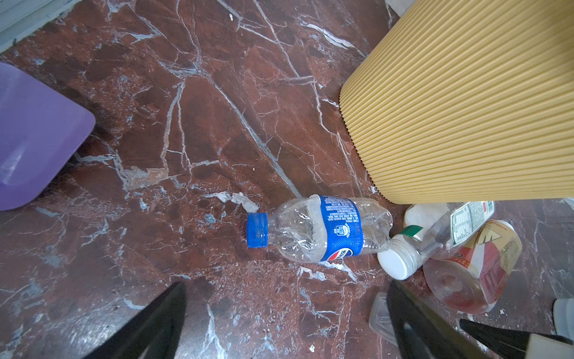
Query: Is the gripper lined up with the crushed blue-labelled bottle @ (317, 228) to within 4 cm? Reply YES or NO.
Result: NO
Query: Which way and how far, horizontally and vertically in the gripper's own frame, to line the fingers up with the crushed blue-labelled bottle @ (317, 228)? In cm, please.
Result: 3.2 to the right, 3.8 down
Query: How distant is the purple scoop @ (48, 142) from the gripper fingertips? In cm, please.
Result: 19.3
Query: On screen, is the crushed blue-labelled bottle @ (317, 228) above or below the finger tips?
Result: above
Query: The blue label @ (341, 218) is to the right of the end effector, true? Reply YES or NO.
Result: YES
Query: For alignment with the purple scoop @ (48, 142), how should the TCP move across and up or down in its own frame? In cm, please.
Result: 16.9 to the left, 4.5 up
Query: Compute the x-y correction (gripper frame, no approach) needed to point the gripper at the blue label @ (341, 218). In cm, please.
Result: 5.8 to the right, 3.6 down
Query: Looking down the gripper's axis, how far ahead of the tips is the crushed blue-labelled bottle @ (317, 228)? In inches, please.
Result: 3.5
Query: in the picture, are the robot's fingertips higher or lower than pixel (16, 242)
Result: lower
